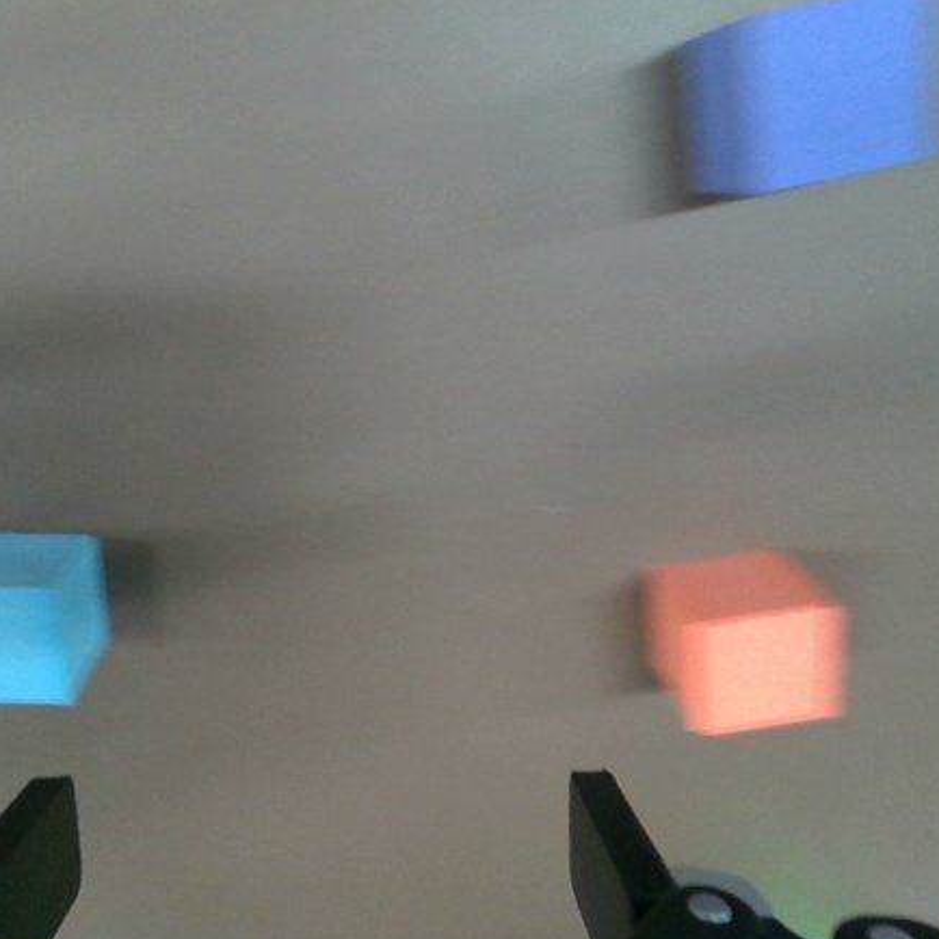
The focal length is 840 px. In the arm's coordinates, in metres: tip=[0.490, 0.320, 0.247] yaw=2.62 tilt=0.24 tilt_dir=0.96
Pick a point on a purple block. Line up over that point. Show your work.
Purple block: pixel (812, 85)
Going straight down, the gripper lands at: (362, 426)
Offset right in the picture ≈ 0.161 m
Offset up in the picture ≈ 0.142 m
Picture right, in the arm's axes = (cos(yaw), sin(yaw)) = (cos(2.62), sin(2.62)) = (-0.867, 0.498)
Picture up, in the arm's axes = (-sin(yaw), cos(yaw)) = (-0.498, -0.867)
Move = offset right × picture right + offset up × picture up = 0.161 × (-0.867, 0.498) + 0.142 × (-0.498, -0.867) = (-0.210, -0.043) m
Goal = tip + move = (0.490, 0.320) + (-0.210, -0.043) = (0.280, 0.277) m
Distance to move = √((-0.210)² + (-0.043)²) = 0.214 m
Lined up before moving (within 0.02 m)? 0.214 ≥ 0.02, so no
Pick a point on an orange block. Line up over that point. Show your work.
Orange block: pixel (747, 641)
Going straight down, the gripper lands at: (362, 426)
Offset right in the picture ≈ 0.174 m
Offset up in the picture ≈ -0.087 m
Picture right, in the arm's axes = (cos(yaw), sin(yaw)) = (cos(2.62), sin(2.62)) = (-0.867, 0.498)
Picture up, in the arm's axes = (-sin(yaw), cos(yaw)) = (-0.498, -0.867)
Move = offset right × picture right + offset up × picture up = 0.174 × (-0.867, 0.498) + (-0.087) × (-0.498, -0.867) = (-0.108, 0.162) m
Goal = tip + move = (0.490, 0.320) + (-0.108, 0.162) = (0.382, 0.482) m
Distance to move = √((-0.108)² + 0.162²) = 0.195 m
Lined up before moving (within 0.02 m)? 0.195 ≥ 0.02, so no
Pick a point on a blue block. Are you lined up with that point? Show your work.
Blue block: pixel (11, 617)
Going straight down, the gripper lands at: (362, 426)
Offset right in the picture ≈ -0.154 m
Offset up in the picture ≈ -0.069 m
Picture right, in the arm's axes = (cos(yaw), sin(yaw)) = (cos(2.62), sin(2.62)) = (-0.867, 0.498)
Picture up, in the arm's axes = (-sin(yaw), cos(yaw)) = (-0.498, -0.867)
Move = offset right × picture right + offset up × picture up = -0.154 × (-0.867, 0.498) + (-0.069) × (-0.498, -0.867) = (0.168, -0.017) m
Goal = tip + move = (0.490, 0.320) + (0.168, -0.017) = (0.658, 0.303) m
Distance to move = √(0.168² + (-0.017)²) = 0.169 m
Lined up (within 0.02 m)? 0.169 ≥ 0.02, so no
